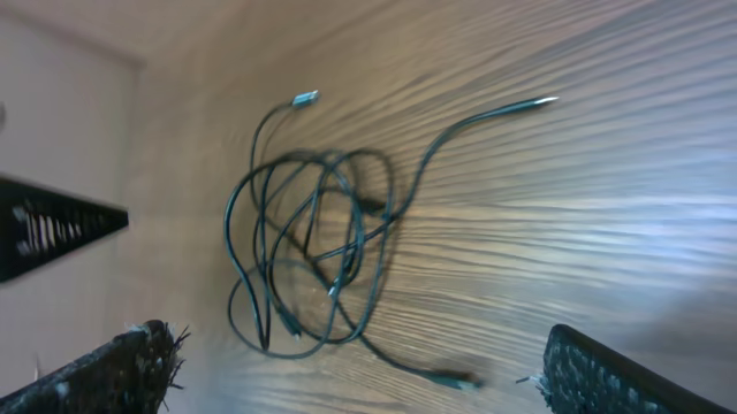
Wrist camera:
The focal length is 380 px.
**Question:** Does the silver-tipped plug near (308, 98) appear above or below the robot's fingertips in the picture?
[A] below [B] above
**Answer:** [B]

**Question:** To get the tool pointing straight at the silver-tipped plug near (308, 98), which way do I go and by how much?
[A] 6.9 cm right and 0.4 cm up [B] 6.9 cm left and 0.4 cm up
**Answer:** [B]

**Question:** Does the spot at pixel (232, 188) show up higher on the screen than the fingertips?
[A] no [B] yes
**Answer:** [B]

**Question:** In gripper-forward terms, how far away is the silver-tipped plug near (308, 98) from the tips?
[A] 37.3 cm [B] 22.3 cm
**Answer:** [A]

